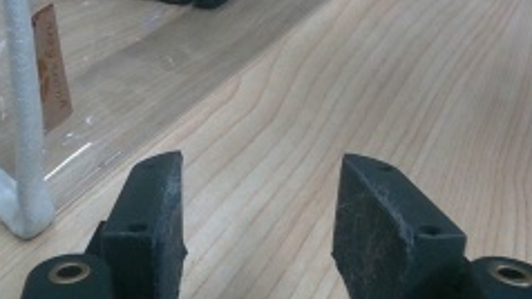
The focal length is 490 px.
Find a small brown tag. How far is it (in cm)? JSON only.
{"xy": [54, 83], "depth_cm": 16.1}
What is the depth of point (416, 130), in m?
0.200
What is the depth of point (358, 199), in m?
0.090
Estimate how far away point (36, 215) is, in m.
0.136
